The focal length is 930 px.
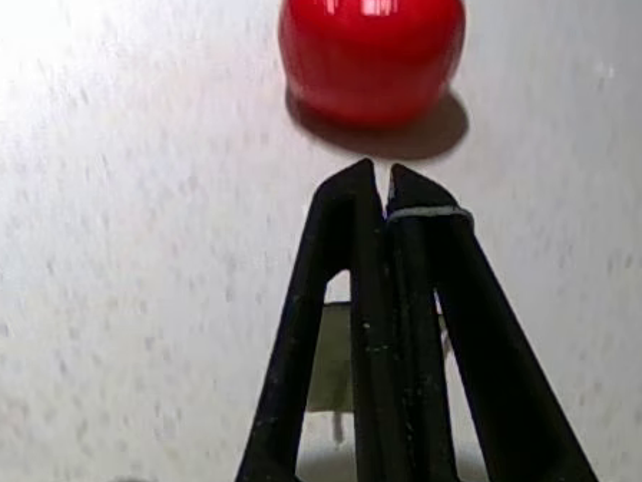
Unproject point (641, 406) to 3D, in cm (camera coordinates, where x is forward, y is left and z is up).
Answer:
(31.4, -10.8, -5.6)

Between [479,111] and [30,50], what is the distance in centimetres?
20.3

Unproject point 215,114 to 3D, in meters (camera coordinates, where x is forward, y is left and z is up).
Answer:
(0.398, 0.045, 0.053)

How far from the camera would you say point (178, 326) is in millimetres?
313

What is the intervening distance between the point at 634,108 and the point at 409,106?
125mm

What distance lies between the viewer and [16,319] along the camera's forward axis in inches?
12.06

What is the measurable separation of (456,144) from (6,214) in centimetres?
18.8

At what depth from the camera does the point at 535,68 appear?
1.491 ft

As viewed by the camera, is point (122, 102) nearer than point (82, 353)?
No

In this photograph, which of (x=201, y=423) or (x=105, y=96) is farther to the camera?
(x=105, y=96)

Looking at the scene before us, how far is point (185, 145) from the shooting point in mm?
381

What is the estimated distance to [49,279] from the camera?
0.32 m

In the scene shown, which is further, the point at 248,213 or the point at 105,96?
the point at 105,96

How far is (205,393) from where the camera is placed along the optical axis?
11.63 inches

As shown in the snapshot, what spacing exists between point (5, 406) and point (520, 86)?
277 millimetres

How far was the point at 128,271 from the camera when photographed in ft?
1.07

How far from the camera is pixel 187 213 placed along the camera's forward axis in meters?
0.35

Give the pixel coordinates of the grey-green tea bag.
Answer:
(328, 365)
